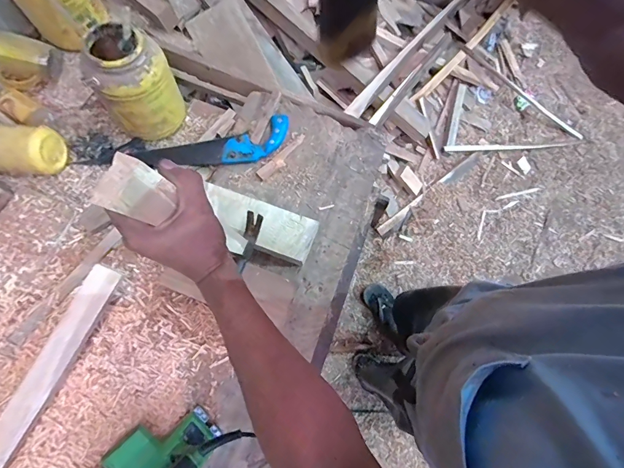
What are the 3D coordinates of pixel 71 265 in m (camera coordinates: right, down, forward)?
(-0.487, 0.064, 0.745)

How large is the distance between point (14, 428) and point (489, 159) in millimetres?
1822

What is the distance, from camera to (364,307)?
4.840 feet

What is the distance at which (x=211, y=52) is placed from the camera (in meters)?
1.149

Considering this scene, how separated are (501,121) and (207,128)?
1.485 metres

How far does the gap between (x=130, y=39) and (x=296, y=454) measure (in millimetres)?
745

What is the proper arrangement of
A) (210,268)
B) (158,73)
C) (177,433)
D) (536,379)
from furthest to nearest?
(158,73) > (177,433) > (210,268) > (536,379)

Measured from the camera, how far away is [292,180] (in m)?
0.833

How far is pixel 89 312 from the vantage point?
623 millimetres

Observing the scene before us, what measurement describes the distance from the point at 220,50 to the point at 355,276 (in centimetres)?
96.3

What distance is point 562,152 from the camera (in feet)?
5.536

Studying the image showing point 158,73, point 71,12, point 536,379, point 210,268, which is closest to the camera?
point 536,379

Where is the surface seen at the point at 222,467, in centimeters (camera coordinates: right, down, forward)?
(-16.8, 43.9, 67.7)

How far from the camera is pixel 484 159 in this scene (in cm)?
164.8

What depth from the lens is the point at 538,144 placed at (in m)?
1.717

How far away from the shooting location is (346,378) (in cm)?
143.0

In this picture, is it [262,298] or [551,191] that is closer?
[262,298]

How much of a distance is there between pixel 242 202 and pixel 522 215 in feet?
4.625

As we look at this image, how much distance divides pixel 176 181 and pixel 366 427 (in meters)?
1.300

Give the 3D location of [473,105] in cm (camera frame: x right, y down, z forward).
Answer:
(79.1, -62.5, 169.8)

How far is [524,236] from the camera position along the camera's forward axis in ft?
5.155

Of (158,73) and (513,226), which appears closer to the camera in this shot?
(158,73)

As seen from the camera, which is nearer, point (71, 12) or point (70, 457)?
point (70, 457)
